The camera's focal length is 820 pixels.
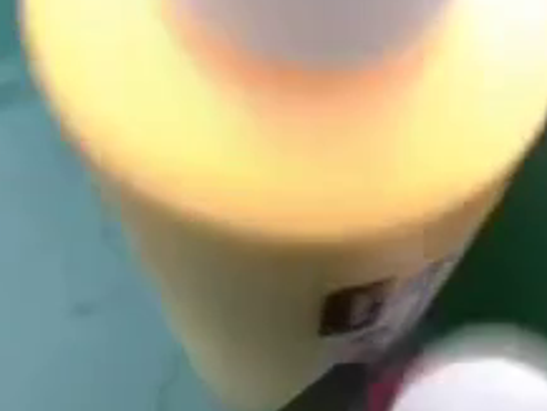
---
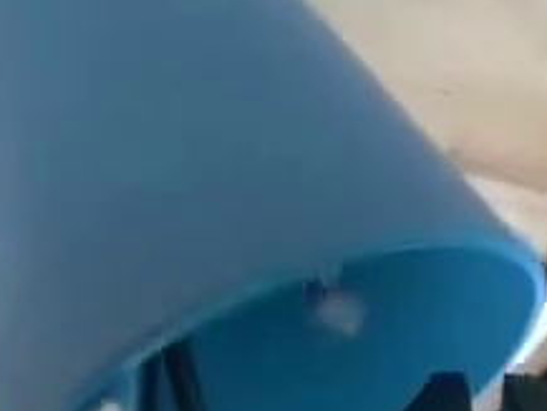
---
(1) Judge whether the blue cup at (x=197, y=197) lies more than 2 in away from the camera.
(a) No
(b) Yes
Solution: b
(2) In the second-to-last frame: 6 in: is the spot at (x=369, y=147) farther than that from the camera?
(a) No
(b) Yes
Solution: a
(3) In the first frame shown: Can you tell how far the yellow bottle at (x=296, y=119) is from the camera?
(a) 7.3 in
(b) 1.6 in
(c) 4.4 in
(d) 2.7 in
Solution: d
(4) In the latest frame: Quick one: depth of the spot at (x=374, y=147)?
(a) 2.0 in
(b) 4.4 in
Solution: b
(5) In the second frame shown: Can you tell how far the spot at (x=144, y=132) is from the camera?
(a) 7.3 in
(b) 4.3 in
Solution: b
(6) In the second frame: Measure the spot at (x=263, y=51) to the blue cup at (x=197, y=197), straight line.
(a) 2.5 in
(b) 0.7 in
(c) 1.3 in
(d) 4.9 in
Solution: c
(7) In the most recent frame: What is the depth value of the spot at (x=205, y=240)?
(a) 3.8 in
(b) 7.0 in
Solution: a
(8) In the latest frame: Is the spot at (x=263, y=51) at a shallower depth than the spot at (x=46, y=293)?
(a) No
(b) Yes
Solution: a
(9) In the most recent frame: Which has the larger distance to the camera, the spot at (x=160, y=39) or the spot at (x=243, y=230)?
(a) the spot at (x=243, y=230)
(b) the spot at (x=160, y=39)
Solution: b
